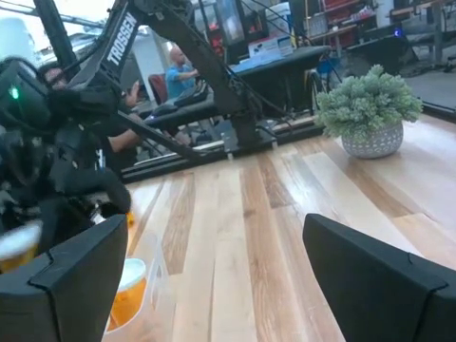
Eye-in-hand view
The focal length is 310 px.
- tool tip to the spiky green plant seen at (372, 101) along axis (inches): 14.4
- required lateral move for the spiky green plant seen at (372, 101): right
